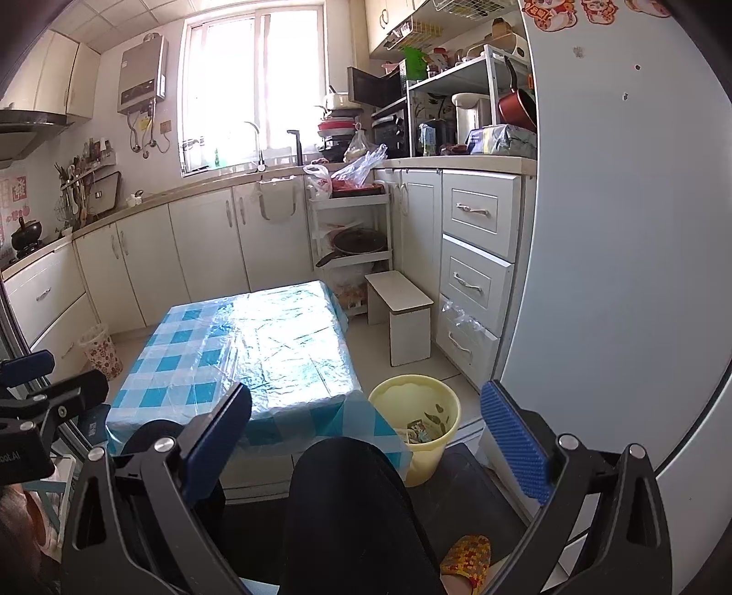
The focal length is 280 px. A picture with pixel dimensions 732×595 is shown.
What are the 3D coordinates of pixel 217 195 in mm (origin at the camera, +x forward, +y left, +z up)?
(1197, 754, 561)

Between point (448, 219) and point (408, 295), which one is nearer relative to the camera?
point (448, 219)

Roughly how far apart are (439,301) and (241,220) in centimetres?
104.0

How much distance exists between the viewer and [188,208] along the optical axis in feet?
3.857

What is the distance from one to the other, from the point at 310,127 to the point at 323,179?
0.804m

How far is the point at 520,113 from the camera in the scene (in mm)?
630

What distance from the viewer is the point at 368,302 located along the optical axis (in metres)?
1.348

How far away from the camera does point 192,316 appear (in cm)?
67.9

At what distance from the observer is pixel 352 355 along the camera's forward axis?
121.9 centimetres

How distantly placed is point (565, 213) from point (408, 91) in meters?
1.265

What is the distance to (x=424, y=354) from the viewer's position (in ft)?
3.786

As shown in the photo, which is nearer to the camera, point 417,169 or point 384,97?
point 417,169

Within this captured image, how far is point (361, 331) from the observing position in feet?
4.501

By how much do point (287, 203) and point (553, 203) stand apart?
115.8cm

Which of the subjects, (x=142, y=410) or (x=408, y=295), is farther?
(x=408, y=295)

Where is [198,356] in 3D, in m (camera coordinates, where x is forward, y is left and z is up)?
(0.526, 0.363, -0.107)

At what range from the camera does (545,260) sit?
1.260ft

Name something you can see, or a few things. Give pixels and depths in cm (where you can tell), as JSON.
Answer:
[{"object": "dark floor mat", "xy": [462, 485], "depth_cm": 62.8}, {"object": "patterned slipper", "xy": [467, 552]}]
